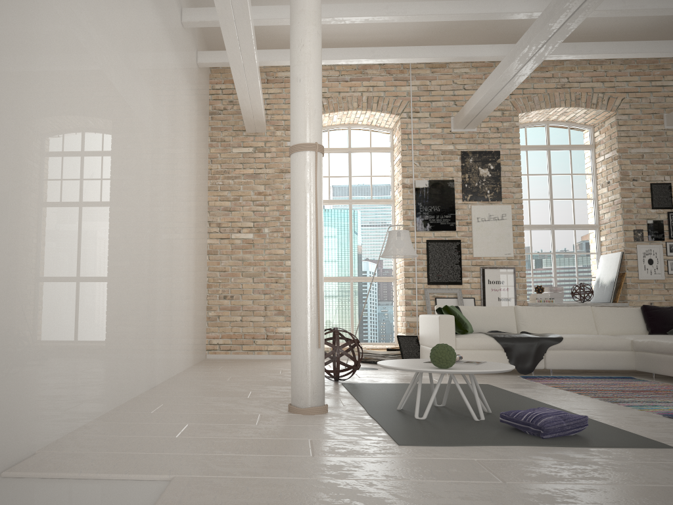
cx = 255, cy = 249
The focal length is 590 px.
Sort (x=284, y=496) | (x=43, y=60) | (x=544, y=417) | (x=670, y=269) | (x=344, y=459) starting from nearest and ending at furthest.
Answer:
(x=284, y=496) → (x=344, y=459) → (x=43, y=60) → (x=544, y=417) → (x=670, y=269)

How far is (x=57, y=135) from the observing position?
10.6 feet

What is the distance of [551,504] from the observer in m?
2.16

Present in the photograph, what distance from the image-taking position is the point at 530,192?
9516mm

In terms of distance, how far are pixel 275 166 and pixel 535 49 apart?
4.00 meters

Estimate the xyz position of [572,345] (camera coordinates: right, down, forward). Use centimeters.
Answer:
(353, 107, 653)

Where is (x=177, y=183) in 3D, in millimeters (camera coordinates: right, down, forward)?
(-888, -756, 6676)

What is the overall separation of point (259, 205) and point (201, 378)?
358 cm

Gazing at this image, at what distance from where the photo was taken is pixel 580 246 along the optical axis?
9.38 metres

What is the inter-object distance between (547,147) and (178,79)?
20.6 feet

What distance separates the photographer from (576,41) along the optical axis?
8837 mm

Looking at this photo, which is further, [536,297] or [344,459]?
[536,297]

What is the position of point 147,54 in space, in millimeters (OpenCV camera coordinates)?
(-974, -1752, 5277)

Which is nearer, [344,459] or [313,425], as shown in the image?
[344,459]

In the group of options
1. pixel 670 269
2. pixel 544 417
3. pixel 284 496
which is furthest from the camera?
pixel 670 269

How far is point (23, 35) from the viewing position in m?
2.83

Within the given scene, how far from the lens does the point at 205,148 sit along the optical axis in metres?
8.86

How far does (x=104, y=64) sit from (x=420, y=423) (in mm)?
3173

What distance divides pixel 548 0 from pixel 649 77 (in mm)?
3482

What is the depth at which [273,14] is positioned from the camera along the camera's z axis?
6838 millimetres

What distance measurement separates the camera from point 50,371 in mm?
3124

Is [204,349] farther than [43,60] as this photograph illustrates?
Yes

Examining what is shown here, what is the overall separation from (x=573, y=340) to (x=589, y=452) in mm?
4032
